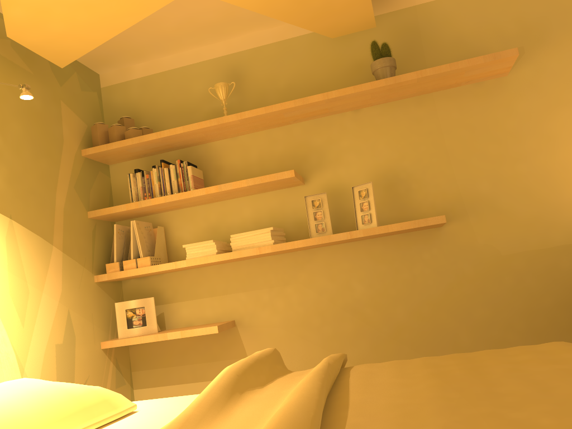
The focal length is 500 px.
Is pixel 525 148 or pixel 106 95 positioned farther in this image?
pixel 106 95

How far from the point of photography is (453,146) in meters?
2.91

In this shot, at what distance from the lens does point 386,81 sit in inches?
107

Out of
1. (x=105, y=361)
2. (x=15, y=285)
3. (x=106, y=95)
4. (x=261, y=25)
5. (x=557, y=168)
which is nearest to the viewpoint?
(x=15, y=285)

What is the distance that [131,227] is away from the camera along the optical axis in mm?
3044

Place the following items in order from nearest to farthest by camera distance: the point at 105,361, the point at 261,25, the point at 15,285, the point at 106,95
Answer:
1. the point at 15,285
2. the point at 105,361
3. the point at 261,25
4. the point at 106,95

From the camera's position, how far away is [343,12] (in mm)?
2706

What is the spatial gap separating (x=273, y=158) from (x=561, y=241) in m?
1.73

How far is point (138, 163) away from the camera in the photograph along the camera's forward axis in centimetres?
337

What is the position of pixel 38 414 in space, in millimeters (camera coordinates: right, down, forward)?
(-731, 591, 1465)

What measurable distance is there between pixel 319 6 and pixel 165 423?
6.96 feet

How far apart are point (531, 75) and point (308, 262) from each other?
1687mm

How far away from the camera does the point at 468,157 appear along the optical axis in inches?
113

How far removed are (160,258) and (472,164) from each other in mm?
1969

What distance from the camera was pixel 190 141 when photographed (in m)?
3.17

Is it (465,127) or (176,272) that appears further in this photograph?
(176,272)

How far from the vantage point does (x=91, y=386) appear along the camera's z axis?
170 cm

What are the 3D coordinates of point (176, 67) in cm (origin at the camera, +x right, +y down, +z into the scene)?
(-75, -100, 337)

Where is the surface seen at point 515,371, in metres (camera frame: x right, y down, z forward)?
(0.62, 0.42, 1.34)

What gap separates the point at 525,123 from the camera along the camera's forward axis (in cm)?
283

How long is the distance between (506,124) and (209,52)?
1936mm

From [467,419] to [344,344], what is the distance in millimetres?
1954
